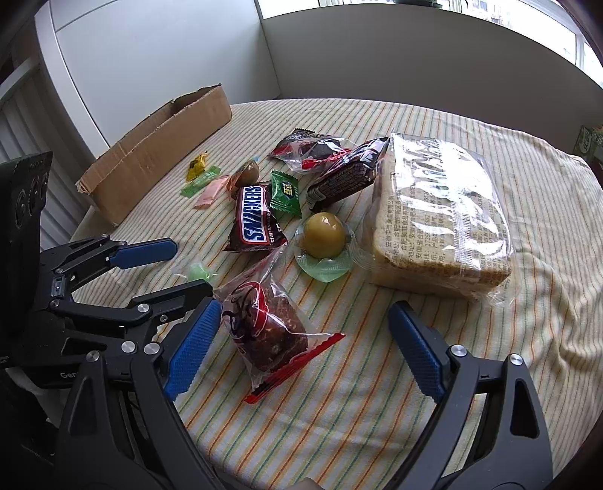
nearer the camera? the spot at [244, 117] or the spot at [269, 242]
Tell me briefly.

The closer one is the spot at [269, 242].

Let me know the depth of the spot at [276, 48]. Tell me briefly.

It's 59.5 cm away.

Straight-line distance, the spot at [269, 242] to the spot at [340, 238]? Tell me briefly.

My estimate is 4.4 cm.

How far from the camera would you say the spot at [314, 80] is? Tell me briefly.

Estimated at 65.4 cm.

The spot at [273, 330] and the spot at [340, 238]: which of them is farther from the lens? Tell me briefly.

The spot at [340, 238], it's more distant.

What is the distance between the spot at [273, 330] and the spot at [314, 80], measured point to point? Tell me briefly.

Roughly 80.3 cm in a straight line.

